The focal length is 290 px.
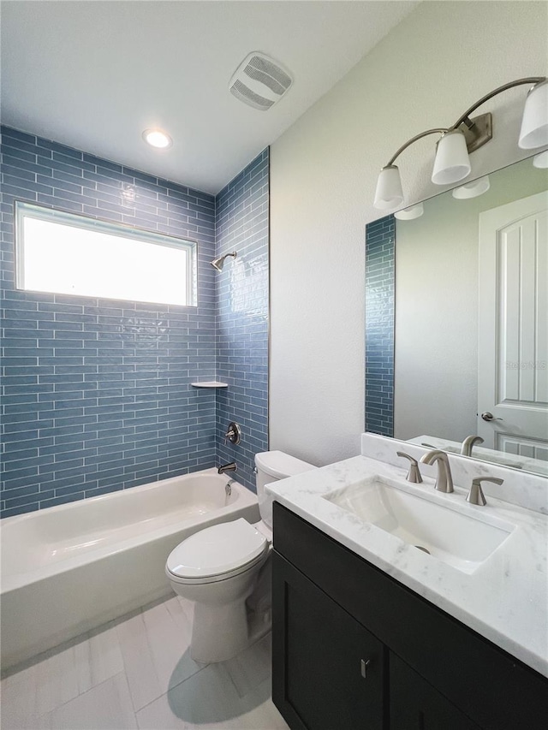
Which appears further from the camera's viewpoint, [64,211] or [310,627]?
[64,211]

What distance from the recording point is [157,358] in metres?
2.35

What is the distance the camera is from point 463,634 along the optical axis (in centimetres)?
52

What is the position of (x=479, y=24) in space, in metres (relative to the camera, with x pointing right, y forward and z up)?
(0.69, 0.97, 1.14)

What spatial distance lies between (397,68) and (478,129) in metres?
0.55

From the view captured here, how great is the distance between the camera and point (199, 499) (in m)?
2.42

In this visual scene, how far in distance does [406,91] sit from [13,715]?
9.47ft

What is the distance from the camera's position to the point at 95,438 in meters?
2.10

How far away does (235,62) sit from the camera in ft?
4.56

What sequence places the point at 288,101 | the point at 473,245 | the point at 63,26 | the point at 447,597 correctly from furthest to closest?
1. the point at 288,101
2. the point at 63,26
3. the point at 473,245
4. the point at 447,597

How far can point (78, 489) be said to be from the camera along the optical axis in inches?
80.4

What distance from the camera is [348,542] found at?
722mm

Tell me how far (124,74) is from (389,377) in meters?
1.95

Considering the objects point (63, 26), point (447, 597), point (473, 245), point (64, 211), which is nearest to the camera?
point (447, 597)

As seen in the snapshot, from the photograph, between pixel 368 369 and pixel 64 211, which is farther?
pixel 64 211

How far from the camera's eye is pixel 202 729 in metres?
1.06

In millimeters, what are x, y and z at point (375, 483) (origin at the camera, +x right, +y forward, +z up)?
(381, 1095, -443)

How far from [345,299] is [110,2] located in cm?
153

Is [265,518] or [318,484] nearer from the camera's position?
[318,484]

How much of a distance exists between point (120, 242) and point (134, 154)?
611 mm

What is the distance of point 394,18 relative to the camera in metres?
1.20

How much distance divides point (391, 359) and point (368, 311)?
9.9 inches

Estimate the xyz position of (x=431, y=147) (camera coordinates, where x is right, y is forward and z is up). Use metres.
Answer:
(0.60, 1.11, 0.83)
